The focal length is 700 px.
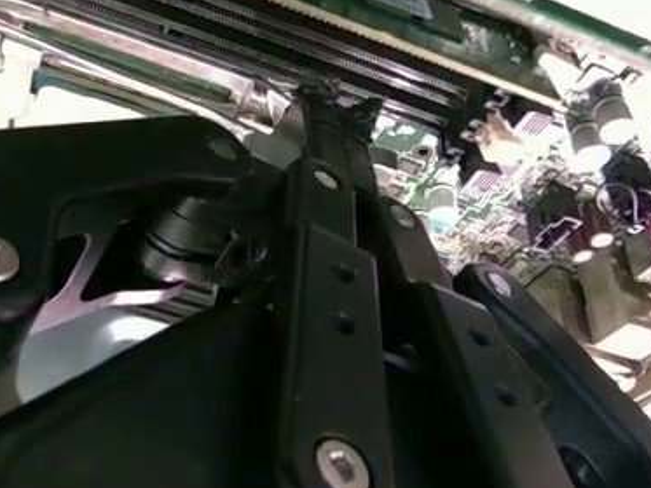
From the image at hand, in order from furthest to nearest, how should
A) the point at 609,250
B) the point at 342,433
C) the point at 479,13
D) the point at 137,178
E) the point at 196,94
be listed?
1. the point at 609,250
2. the point at 196,94
3. the point at 479,13
4. the point at 137,178
5. the point at 342,433

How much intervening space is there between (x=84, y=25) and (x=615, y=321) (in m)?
0.159

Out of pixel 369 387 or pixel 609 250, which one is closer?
pixel 369 387

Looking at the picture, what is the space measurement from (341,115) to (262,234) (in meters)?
0.046

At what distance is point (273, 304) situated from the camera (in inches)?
3.53

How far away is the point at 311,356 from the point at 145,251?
42mm

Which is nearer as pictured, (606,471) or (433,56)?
(606,471)

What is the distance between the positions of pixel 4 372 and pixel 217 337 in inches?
0.93

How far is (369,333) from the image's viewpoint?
85mm

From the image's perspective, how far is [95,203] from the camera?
0.293 ft

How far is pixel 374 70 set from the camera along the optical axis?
159mm

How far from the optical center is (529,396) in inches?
3.53

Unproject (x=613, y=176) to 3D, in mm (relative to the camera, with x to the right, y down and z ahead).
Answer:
(74, -18, 183)

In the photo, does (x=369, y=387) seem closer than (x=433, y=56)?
Yes

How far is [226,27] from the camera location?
0.155 meters

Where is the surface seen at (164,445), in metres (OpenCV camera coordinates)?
(-0.015, 0.019, 0.066)

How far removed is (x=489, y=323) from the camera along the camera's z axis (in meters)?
0.100

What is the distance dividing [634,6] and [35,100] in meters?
0.142

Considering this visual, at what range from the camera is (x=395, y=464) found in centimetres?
7.9

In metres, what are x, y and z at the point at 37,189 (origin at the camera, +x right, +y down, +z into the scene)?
(-0.035, -0.007, 0.082)

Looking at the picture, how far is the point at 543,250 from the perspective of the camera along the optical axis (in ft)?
0.644

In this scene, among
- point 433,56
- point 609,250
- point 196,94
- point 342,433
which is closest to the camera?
point 342,433
